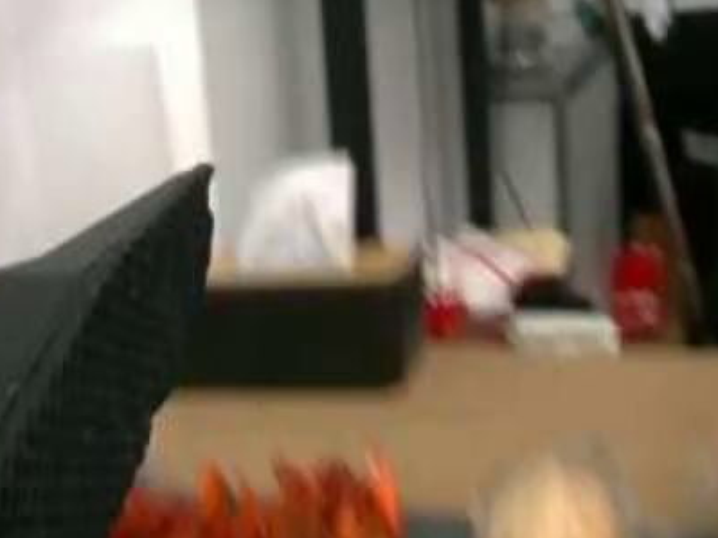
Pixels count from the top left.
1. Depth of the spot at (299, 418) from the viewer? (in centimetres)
The depth is 73.9 cm.
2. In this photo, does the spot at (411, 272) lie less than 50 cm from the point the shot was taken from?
no
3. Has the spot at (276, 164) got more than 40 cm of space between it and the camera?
yes
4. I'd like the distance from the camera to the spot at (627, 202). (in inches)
The camera is 107.3 in from the spot at (627, 202).
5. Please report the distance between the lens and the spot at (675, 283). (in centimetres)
Roughly 259.8 cm from the viewpoint.
